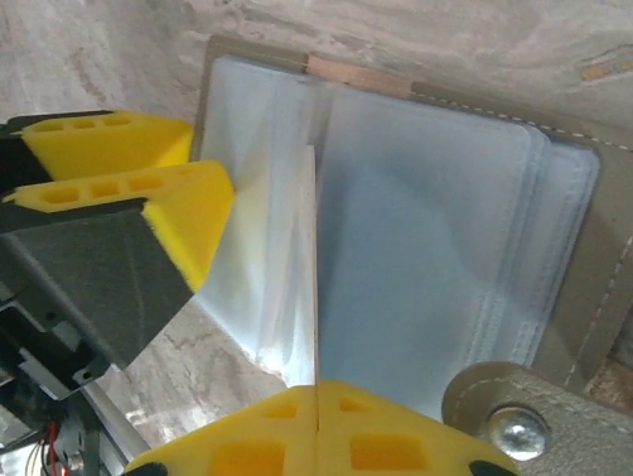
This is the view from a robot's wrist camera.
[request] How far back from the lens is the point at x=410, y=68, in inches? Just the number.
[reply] 4.8
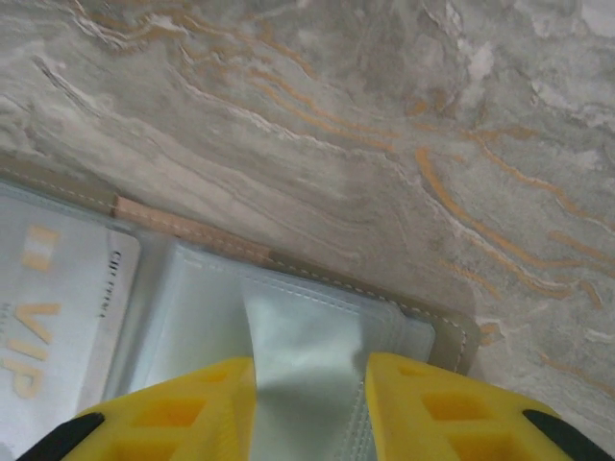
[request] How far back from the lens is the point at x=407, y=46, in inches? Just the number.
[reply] 3.8
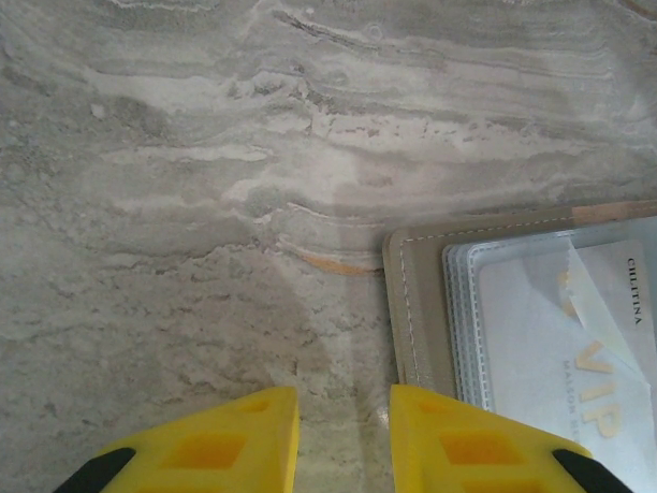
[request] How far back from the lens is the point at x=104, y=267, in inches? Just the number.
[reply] 3.3
